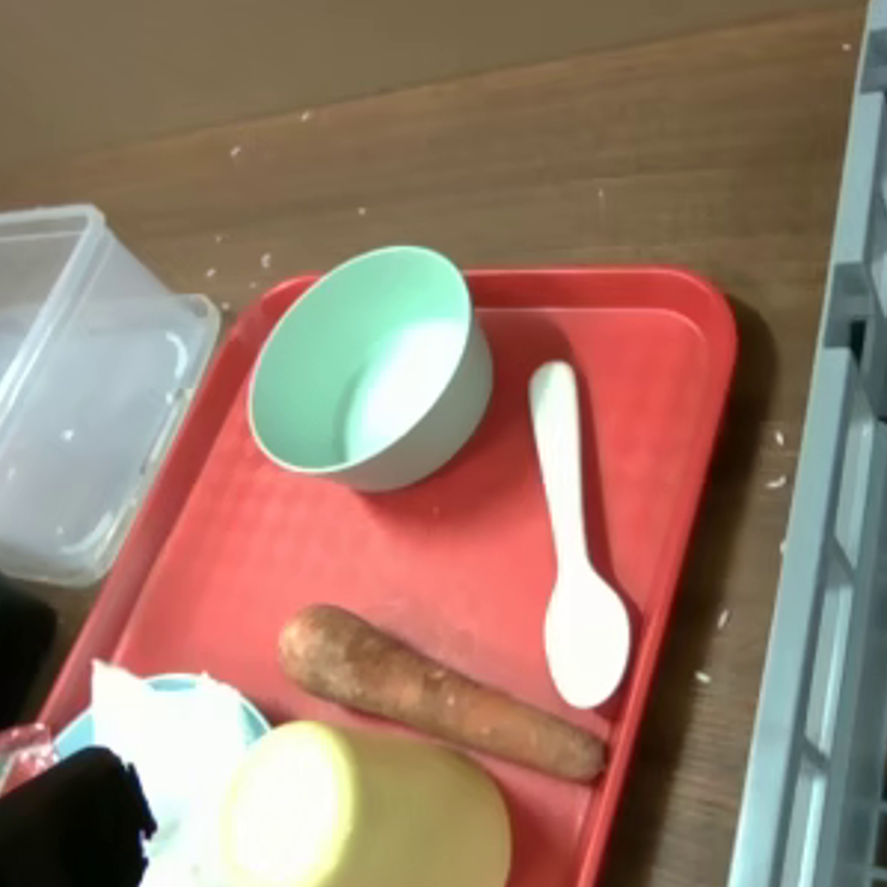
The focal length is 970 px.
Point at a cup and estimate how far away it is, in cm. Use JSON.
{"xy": [369, 841], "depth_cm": 28.1}
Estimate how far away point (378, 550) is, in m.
0.43
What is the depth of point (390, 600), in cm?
41.6
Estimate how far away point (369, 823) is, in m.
0.28
